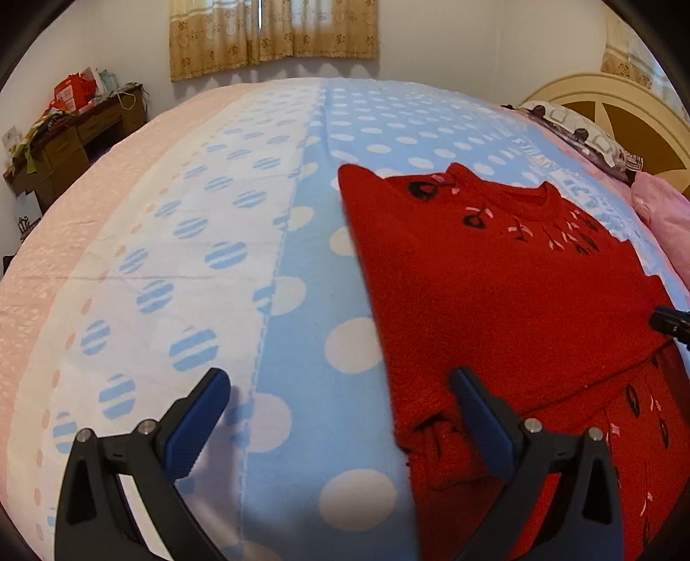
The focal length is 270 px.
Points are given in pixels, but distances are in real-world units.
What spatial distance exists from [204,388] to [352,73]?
6.952 feet

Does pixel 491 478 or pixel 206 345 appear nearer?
pixel 491 478

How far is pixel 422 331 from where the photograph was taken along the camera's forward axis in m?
0.109

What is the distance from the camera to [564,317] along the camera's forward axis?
112 mm

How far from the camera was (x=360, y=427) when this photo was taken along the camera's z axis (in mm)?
101

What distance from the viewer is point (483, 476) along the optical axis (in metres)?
0.074

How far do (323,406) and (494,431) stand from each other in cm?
7.1

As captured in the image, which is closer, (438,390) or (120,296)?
(438,390)

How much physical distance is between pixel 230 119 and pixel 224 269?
1.345ft

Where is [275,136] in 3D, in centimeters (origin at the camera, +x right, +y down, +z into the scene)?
(-8.4, -21.7, 30.8)

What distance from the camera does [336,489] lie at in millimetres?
84

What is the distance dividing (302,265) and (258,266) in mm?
29

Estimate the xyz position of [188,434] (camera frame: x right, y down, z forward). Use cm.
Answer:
(-4.9, 4.6, 6.7)

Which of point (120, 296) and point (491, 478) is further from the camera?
point (120, 296)

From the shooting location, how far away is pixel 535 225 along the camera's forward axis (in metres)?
0.200

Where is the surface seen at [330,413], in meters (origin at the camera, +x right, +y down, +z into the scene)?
(-0.003, 0.051, 0.106)

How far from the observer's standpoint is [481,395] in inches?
3.12

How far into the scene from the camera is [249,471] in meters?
0.088

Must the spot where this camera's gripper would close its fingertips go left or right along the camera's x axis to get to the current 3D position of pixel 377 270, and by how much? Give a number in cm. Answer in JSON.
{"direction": "right", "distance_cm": 2.0}

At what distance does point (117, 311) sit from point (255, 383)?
4.69 inches

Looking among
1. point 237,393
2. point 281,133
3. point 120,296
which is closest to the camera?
point 237,393

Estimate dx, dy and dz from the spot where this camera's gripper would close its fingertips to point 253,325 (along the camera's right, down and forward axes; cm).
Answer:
(-4.5, -1.8, 0.5)

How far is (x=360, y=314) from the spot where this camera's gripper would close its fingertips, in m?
0.028

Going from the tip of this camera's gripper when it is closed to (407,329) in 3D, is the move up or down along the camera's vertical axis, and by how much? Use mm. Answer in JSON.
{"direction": "up", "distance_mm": 20}

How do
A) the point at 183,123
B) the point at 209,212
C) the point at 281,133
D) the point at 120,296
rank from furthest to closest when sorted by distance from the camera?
the point at 183,123, the point at 281,133, the point at 209,212, the point at 120,296

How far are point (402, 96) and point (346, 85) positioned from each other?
0.192 m

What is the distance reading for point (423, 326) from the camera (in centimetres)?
11.0
